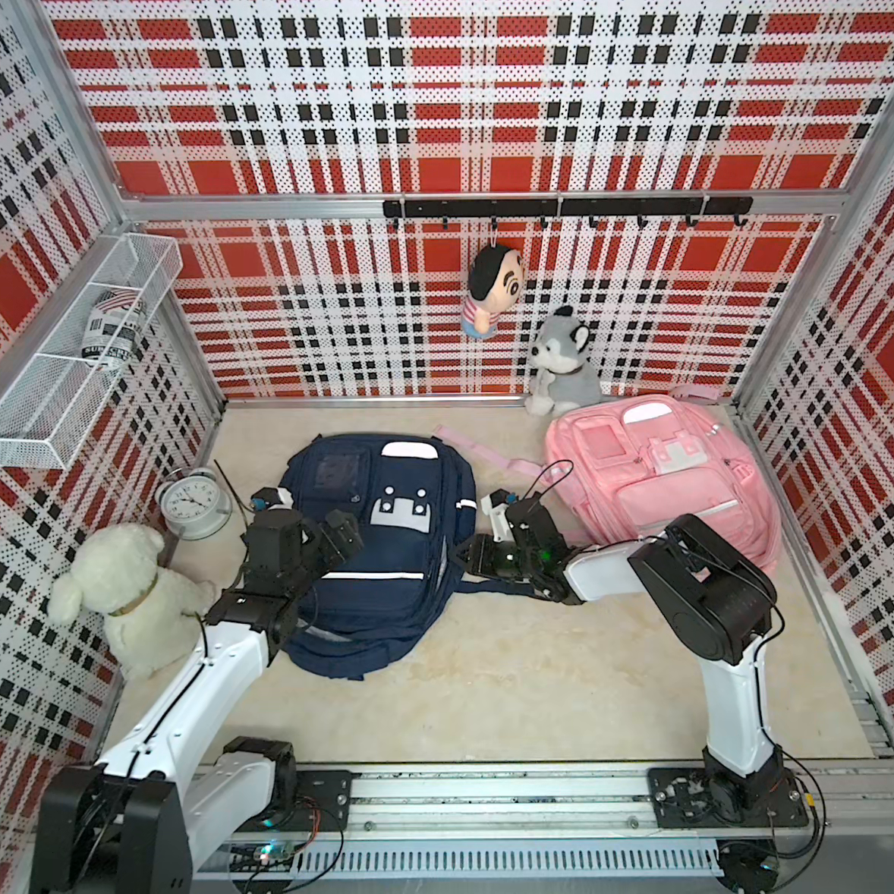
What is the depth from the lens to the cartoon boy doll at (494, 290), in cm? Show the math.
Real span ≈ 15.5 cm
Edges: (488, 336), (499, 245)
Span in the image = √((499 − 488)² + (336 − 245)²) = 92 px
Focal length ≈ 560 px
Distance from the camera = focal length × real span / span in the image = 560 × 15.5 / 92 = 94.3 cm
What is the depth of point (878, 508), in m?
0.888
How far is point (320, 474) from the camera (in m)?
1.065
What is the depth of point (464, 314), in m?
1.019
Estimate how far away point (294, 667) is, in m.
0.851
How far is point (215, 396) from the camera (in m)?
1.234
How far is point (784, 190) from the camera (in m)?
0.915
